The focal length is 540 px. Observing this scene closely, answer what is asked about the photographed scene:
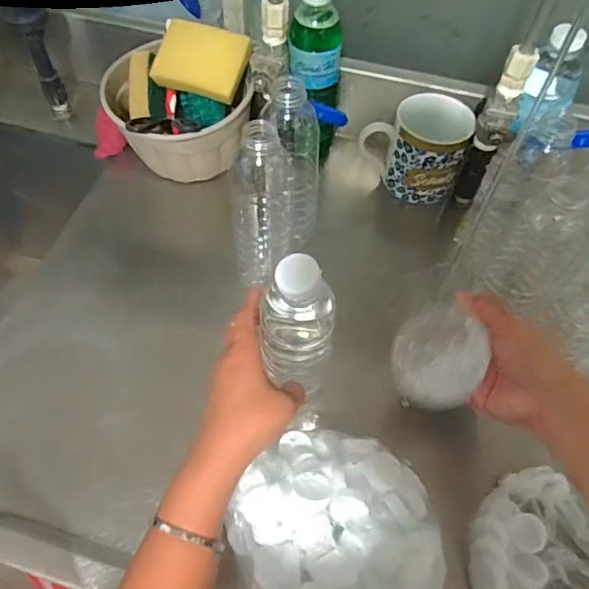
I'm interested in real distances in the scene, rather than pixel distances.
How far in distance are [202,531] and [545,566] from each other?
30.0cm

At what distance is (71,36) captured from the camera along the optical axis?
749 mm

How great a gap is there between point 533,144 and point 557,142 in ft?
0.065

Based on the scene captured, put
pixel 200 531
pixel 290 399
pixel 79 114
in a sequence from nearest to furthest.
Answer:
pixel 200 531
pixel 290 399
pixel 79 114

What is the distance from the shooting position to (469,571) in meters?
0.460

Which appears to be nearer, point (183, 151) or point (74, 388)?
point (74, 388)

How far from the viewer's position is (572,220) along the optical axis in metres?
0.440

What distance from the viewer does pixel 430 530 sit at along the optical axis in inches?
17.05

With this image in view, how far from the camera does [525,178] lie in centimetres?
51.0

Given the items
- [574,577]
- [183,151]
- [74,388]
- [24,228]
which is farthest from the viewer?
[24,228]

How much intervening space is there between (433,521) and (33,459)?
0.366 meters

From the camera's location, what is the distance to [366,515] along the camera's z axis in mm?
432

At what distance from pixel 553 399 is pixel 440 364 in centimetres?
11.5

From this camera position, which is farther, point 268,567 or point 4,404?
point 4,404

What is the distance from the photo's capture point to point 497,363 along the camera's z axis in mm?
455

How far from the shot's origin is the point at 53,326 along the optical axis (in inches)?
21.62

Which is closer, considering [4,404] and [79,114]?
[4,404]

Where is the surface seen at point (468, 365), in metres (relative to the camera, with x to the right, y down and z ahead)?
(0.109, 0.044, 0.341)

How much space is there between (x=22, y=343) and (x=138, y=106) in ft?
0.975

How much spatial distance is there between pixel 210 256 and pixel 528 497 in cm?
45.7

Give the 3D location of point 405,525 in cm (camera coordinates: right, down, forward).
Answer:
(8.8, 18.4, 43.2)

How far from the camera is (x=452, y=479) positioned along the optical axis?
1.791 feet

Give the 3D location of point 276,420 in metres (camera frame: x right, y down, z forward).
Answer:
(-0.013, 0.091, 0.391)
